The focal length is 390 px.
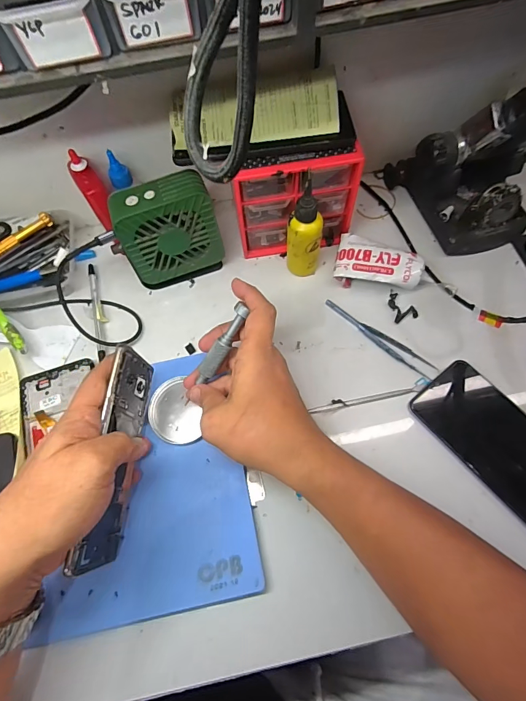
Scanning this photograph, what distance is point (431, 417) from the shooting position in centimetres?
36.9

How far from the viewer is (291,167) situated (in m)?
0.361

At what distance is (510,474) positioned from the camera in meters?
0.344

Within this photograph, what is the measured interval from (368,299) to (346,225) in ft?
0.292

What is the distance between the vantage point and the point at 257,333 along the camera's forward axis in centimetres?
30.4

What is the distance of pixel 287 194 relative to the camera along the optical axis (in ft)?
1.306

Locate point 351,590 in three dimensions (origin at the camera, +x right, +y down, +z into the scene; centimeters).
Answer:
(7.2, 19.5, 31.7)

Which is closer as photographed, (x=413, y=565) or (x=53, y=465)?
(x=53, y=465)

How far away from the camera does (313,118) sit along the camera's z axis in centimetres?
35.6

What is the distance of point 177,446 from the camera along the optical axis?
368 mm

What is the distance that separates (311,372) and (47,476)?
253 mm

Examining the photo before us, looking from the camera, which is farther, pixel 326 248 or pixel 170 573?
pixel 326 248

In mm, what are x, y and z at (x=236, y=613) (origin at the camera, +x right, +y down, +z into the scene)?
(-22, 218, 323)

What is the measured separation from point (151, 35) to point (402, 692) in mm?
629

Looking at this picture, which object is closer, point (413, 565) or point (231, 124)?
point (413, 565)

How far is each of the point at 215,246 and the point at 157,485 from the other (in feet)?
0.822

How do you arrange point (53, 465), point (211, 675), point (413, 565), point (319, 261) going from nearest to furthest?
point (53, 465), point (413, 565), point (211, 675), point (319, 261)

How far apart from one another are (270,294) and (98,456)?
268 mm

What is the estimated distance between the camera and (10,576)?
0.208 meters

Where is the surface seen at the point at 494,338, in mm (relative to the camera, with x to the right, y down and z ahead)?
(242, -13, 408)

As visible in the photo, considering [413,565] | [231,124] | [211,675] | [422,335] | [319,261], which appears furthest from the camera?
[319,261]

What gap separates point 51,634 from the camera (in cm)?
31.2

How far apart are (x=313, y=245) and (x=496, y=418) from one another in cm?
24.1
